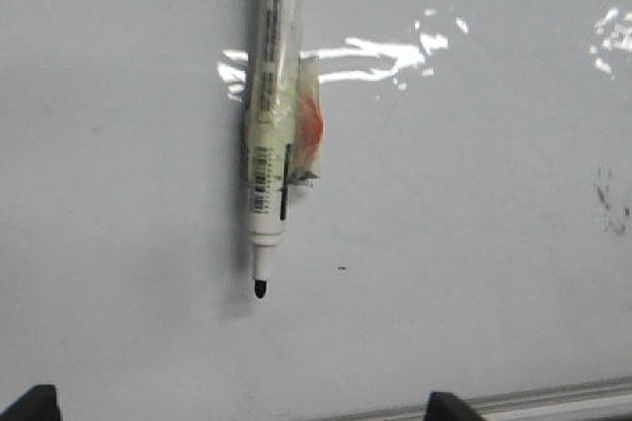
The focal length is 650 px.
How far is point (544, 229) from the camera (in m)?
0.270
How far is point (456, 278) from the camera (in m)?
0.272
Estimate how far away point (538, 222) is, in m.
0.269
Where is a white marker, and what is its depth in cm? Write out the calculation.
Location: (275, 65)
Endpoints: (248, 127), (295, 130)
Apparent size = √((295 - 248)² + (130 - 127)²) = 47 px
True size ≈ 1.7 cm
Depth = focal length × true size / apparent size = 650 × 1.7 / 47 = 23.5 cm
